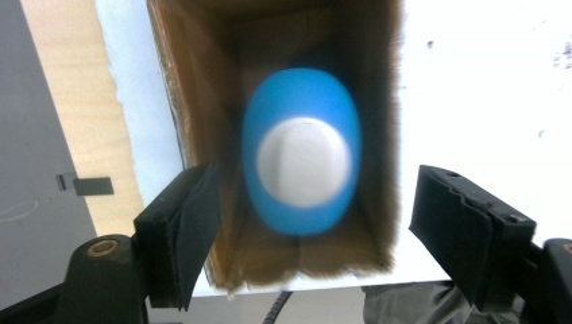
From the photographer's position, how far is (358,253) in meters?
0.156

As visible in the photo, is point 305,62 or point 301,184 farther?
point 305,62

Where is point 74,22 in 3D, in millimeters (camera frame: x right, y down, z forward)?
(-208, -138, 285)

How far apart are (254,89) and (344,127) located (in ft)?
0.599

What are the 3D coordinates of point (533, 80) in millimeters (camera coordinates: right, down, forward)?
(232, -77, 272)

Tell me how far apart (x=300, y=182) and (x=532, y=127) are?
29.6cm

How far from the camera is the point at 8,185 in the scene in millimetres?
1059

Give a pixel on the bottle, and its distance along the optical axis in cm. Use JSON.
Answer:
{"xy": [301, 177], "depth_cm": 10.9}

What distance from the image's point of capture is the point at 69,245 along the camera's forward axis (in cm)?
111.9

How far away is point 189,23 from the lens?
0.493 ft

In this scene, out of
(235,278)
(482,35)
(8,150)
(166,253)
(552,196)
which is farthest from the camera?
(8,150)

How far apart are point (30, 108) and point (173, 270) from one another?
1258 mm

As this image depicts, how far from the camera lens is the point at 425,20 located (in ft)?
0.858

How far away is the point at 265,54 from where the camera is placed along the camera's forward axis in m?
0.273

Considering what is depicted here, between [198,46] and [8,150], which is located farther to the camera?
[8,150]

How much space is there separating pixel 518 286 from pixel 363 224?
106 millimetres

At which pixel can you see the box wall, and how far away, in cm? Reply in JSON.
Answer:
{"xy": [196, 81], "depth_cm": 15.0}

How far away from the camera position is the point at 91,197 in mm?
343

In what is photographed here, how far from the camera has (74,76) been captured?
30.1 cm
